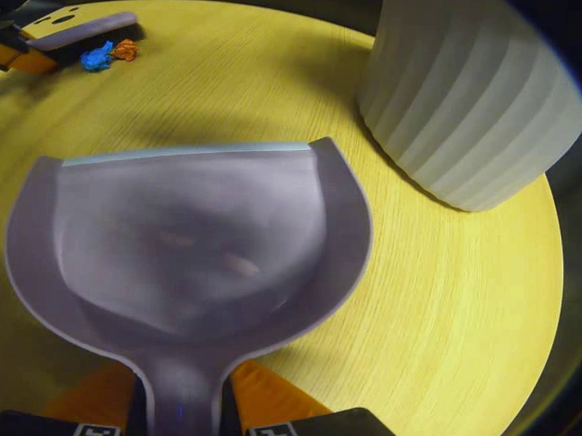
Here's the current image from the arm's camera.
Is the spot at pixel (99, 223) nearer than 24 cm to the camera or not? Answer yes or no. Yes
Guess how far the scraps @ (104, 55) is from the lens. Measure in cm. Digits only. 21.8
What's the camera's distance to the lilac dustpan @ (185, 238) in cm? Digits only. 15.7
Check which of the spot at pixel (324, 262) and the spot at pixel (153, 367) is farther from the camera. spot at pixel (324, 262)
